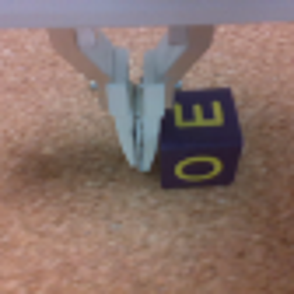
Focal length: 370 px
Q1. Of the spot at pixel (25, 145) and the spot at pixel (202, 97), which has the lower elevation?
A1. The spot at pixel (25, 145)

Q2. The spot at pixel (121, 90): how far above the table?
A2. 18 mm

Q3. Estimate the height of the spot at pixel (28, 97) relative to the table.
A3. 0 mm

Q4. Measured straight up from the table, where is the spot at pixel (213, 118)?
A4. 31 mm

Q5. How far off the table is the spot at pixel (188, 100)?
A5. 36 mm

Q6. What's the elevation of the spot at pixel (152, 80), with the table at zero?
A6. 22 mm

